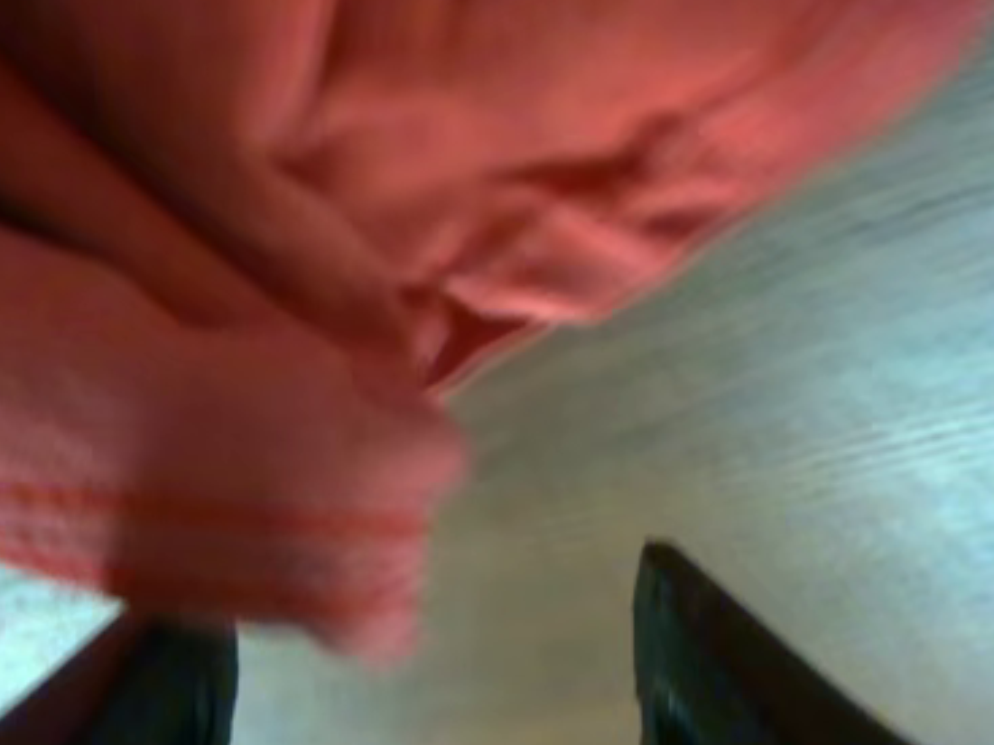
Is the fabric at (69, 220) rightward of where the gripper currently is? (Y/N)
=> N
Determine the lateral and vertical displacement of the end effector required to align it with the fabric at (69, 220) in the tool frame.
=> left: 3.6 centimeters, then up: 3.9 centimeters
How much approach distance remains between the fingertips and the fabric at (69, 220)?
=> 0.9 centimeters
